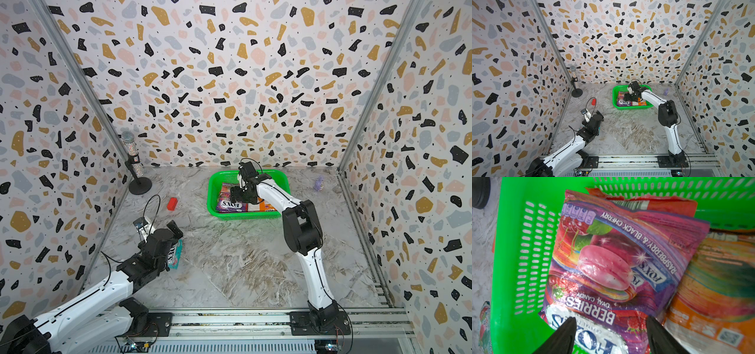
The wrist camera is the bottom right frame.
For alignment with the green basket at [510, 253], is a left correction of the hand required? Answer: yes
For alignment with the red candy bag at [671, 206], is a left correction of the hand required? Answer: no
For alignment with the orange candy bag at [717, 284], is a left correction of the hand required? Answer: no
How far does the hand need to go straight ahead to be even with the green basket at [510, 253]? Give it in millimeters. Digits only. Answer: 35
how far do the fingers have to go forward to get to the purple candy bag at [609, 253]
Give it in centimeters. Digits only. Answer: 1.4
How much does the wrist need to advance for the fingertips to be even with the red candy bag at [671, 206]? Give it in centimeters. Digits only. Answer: 3.7
